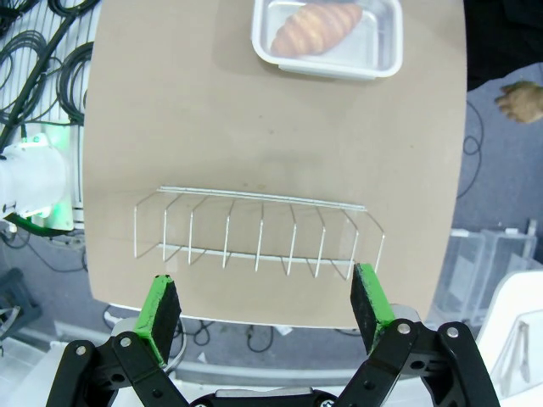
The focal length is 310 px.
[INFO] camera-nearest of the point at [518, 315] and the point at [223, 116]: the point at [223, 116]
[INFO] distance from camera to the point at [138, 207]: 43.6 cm
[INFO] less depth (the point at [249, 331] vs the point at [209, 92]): the point at [209, 92]
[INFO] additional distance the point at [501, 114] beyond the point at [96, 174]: 84.4 cm
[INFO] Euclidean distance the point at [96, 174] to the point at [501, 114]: 177.6 cm
